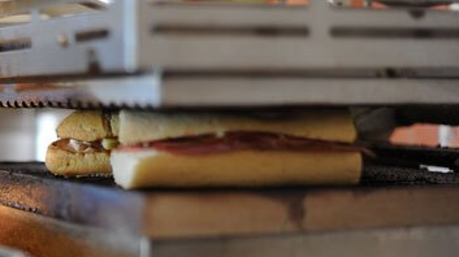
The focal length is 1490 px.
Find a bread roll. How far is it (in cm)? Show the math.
Position in the image: (236, 169)
Edges: (113, 169), (360, 169)
Apparent size = 360 - 113 = 247 px
Actual size: about 18.9 cm
Distance from the camera = focal length * actual size / apparent size = 1490 * 18.9 / 247 = 114.0 cm
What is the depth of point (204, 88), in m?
1.053
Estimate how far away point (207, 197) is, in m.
1.081
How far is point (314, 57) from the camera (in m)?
1.077
